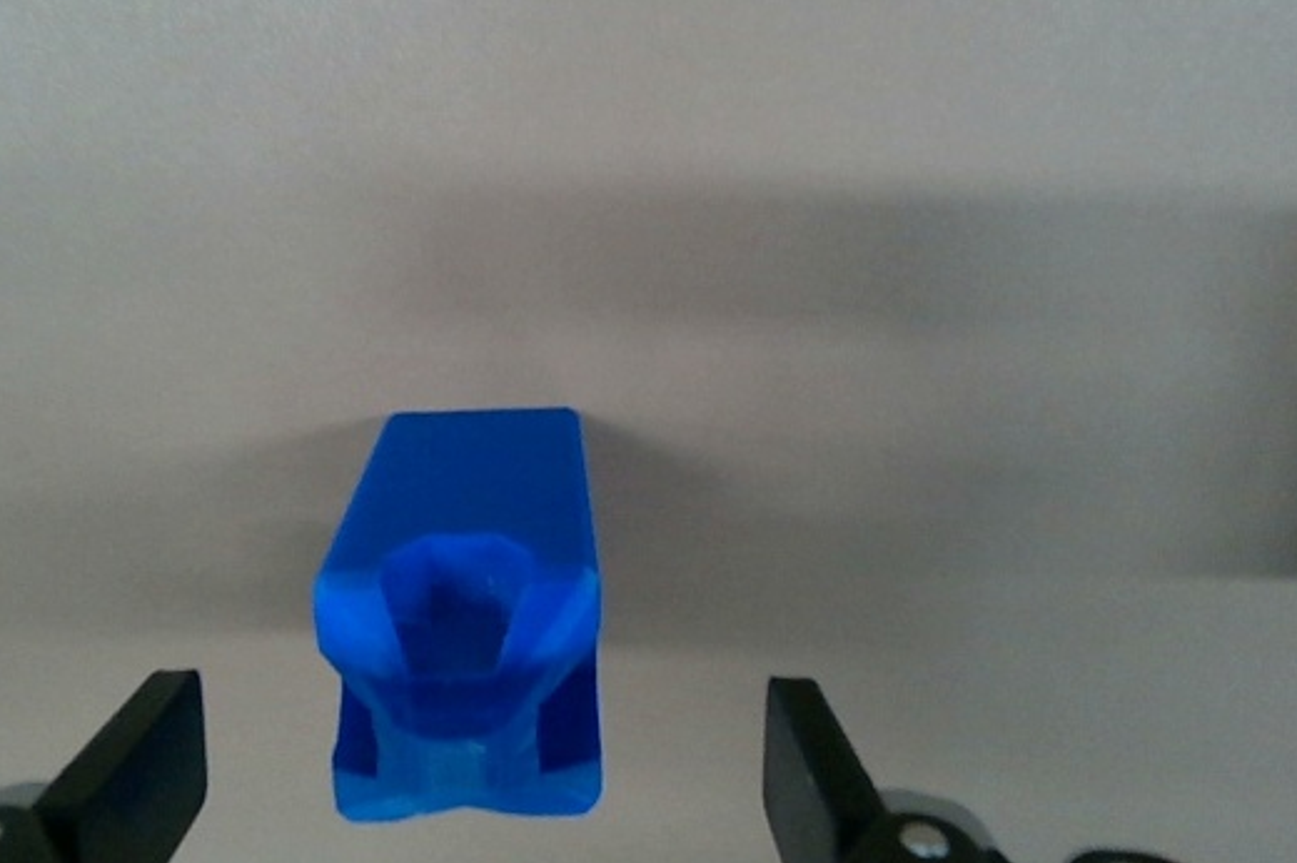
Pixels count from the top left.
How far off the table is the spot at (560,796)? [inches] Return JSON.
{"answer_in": 3.4}
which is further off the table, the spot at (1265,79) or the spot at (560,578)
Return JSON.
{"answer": "spot at (560,578)"}
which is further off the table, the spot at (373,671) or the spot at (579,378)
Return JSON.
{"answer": "spot at (373,671)"}
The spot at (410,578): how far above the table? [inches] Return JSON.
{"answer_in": 3.0}
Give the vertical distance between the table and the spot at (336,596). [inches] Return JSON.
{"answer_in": 3.1}
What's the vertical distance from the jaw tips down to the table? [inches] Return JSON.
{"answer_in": 3.2}
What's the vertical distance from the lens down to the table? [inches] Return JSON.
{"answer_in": 8.5}
